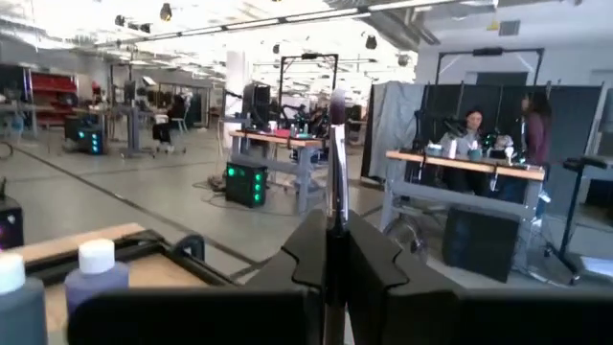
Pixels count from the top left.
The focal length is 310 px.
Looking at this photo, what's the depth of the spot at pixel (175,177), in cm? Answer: 465
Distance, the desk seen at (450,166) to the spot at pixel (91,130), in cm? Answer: 582
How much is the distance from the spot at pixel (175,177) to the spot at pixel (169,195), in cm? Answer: 95
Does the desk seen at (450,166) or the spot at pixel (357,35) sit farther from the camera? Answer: spot at pixel (357,35)
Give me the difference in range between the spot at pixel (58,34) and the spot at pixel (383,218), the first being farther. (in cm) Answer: 197
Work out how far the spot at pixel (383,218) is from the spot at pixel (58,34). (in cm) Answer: 601
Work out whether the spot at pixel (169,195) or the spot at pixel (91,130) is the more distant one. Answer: spot at pixel (91,130)
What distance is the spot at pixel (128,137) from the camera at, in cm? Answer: 557
